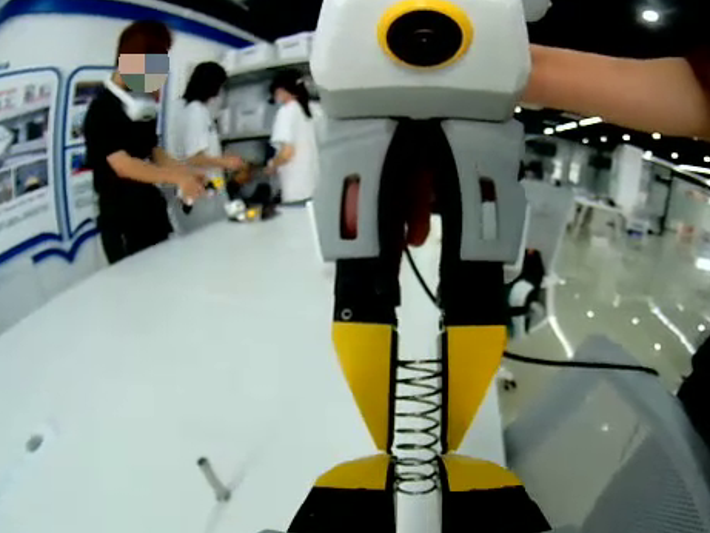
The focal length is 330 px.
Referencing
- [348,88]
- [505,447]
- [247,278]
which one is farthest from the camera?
[247,278]

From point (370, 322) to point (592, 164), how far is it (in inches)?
250.82

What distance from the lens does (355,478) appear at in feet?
0.266

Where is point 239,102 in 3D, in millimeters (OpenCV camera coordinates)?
(-1131, -1546, 2681)

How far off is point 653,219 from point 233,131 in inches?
255.33

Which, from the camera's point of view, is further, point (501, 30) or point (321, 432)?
point (321, 432)

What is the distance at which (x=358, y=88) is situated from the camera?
0.099 m

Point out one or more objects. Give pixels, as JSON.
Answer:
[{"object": "spring", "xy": [418, 435]}]

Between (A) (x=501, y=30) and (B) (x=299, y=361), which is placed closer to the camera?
(A) (x=501, y=30)

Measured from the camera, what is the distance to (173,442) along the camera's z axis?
0.990ft

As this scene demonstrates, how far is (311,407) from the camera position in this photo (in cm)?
37.3

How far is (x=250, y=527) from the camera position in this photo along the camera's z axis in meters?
0.214

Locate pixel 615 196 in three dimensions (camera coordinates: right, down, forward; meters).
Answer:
(4.448, -1.396, 4.308)

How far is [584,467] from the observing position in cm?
20.3

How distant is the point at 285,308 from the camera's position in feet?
2.058

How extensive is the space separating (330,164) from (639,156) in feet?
21.507

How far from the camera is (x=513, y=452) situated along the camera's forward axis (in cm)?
28.9

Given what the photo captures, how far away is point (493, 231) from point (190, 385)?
0.446 metres
